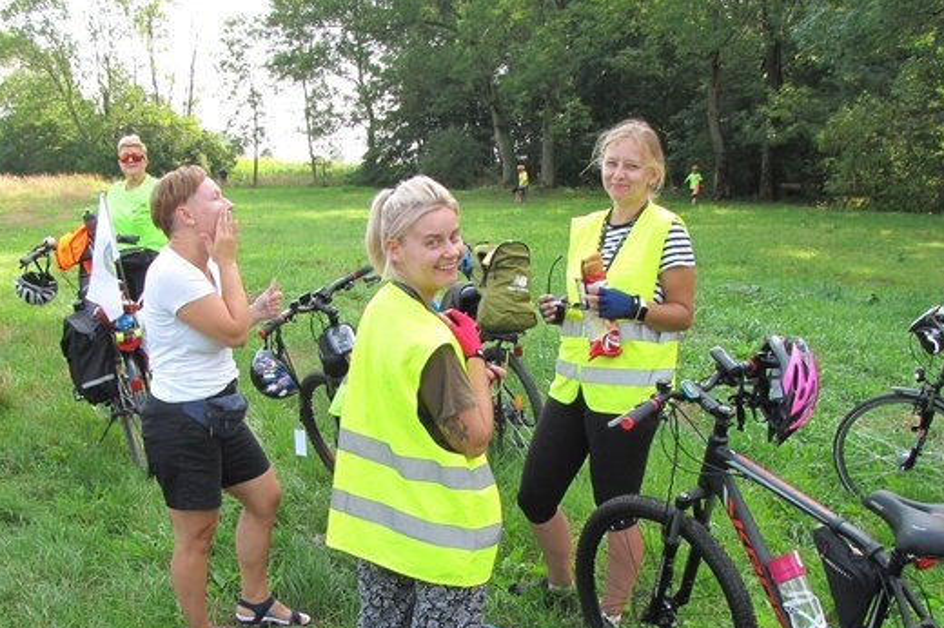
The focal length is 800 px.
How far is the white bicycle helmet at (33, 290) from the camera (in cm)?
631.1
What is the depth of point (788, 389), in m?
2.39
